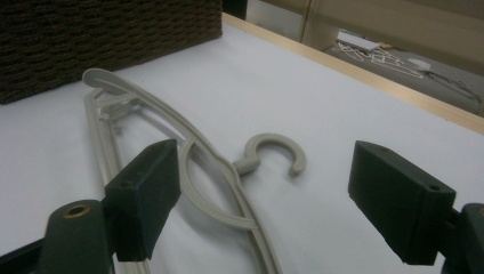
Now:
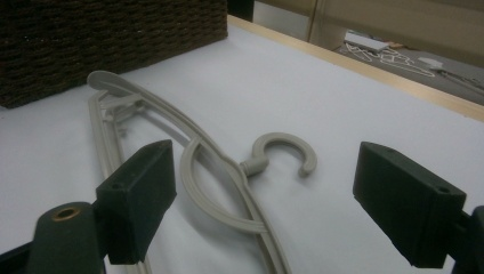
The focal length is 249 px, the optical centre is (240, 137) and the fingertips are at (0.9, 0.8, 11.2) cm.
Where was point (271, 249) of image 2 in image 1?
[261, 245]
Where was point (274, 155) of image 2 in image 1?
[265, 155]
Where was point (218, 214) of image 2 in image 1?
[211, 211]
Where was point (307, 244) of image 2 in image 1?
[296, 240]
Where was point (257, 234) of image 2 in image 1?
[248, 231]
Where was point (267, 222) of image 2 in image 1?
[258, 219]
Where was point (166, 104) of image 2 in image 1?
[161, 103]
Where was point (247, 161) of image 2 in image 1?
[239, 160]
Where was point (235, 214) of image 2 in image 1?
[228, 211]
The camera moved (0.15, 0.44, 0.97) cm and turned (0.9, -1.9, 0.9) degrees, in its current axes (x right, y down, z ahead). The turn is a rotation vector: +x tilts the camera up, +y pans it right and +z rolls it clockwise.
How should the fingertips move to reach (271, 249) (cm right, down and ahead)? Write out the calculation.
In image 1: (261, 245)
Lens distortion: small
Corrected for the turn = (261, 245) rotated by (-0.9, 1.9, -0.9) degrees = (271, 250)
Parallax in y = 250 - 249 = 1 px, too small to triangulate
Estimated depth: about 18.0 cm
Right of the camera = (x - centre x) * depth / focal length = (271 - 240) * 18.0 / 249 = 2.2 cm
Down from the camera = (y - centre y) * depth / focal length = (249 - 137) * 18.0 / 249 = 8.1 cm
From the fingertips = (right, down, depth) - fingertips = (2.2, 8.1, 18.0) - (0.9, 0.8, 11.2) = (1.3, 7.3, 6.8) cm
Between the fingers? no
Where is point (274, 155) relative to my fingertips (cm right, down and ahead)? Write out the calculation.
In image 1: (265, 155)
Lens distortion: small
Corrected for the turn = (265, 155) rotated by (-0.9, 1.9, -0.9) degrees = (274, 159)
Parallax in y = 159 - 155 = 4 px, too small to triangulate
Estimated depth: about 26.2 cm
Right of the camera = (x - centre x) * depth / focal length = (274 - 240) * 26.2 / 249 = 3.6 cm
Down from the camera = (y - centre y) * depth / focal length = (155 - 137) * 26.2 / 249 = 1.9 cm
From the fingertips = (right, down, depth) - fingertips = (3.6, 1.9, 26.2) - (0.9, 0.8, 11.2) = (2.7, 1.1, 15.0) cm
Between the fingers? no
